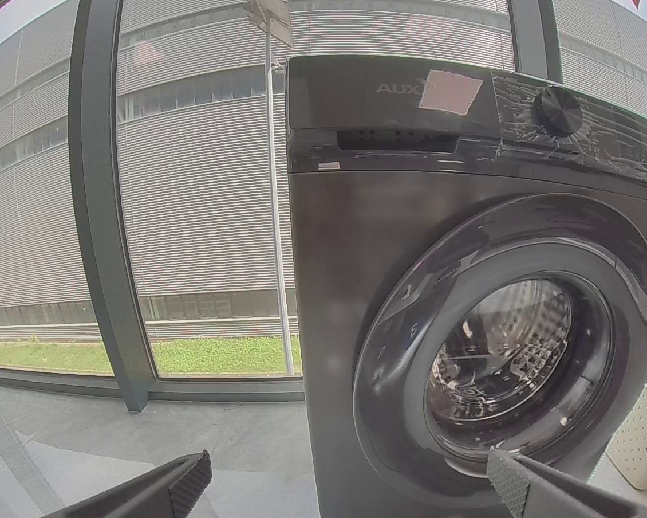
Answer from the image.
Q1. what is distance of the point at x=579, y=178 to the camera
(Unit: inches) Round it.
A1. 11

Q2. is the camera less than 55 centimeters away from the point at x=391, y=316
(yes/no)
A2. yes

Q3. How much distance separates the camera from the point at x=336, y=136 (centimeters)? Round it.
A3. 27

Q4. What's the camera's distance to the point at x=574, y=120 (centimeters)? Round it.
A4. 25

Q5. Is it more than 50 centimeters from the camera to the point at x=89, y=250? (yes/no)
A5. yes

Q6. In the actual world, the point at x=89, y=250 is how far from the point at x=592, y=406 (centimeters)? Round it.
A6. 129

